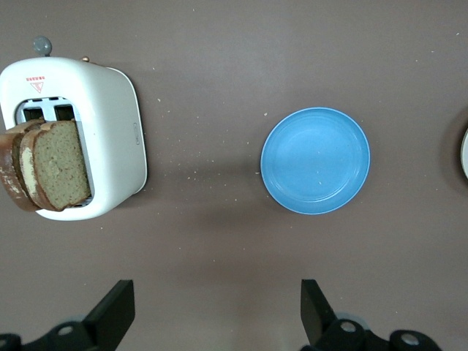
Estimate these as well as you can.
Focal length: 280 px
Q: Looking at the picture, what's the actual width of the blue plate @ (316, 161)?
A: approx. 20.1 centimetres
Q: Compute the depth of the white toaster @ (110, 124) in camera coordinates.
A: approx. 39.9 centimetres
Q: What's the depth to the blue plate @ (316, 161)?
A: approx. 53.4 centimetres
